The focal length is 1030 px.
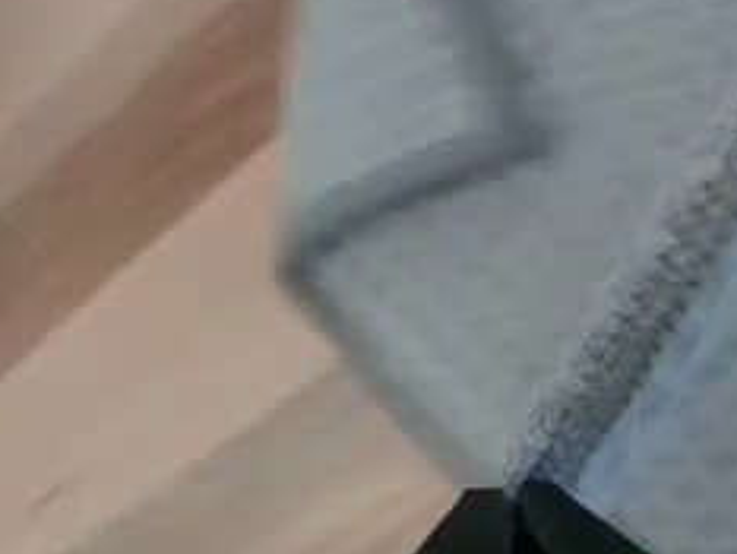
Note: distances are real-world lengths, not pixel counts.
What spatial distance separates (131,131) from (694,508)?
0.459 feet

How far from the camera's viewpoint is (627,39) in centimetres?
17.6

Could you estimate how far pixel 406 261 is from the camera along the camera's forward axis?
198 millimetres

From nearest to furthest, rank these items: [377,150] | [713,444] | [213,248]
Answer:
1. [713,444]
2. [377,150]
3. [213,248]

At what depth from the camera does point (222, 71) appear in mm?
215

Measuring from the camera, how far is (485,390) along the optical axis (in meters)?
0.191

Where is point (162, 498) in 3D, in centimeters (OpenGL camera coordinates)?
(-4.6, -5.0, -22.9)

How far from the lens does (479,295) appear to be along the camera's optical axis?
0.627 ft

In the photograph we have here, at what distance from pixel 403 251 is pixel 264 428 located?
5.0 cm

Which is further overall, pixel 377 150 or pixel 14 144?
pixel 14 144

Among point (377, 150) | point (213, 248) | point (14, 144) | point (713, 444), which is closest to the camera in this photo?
point (713, 444)

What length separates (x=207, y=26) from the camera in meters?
0.216

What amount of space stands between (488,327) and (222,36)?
82 millimetres

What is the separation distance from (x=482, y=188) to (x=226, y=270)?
0.060m

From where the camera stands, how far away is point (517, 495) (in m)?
0.102

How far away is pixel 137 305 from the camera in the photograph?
9.01 inches

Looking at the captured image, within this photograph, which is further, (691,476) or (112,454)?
(112,454)

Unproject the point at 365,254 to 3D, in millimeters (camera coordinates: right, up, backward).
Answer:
(0, 4, -201)

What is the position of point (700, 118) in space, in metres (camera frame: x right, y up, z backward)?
(0.055, 0.026, -0.171)

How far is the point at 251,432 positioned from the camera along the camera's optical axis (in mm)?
217

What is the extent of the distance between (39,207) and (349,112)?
0.085 meters
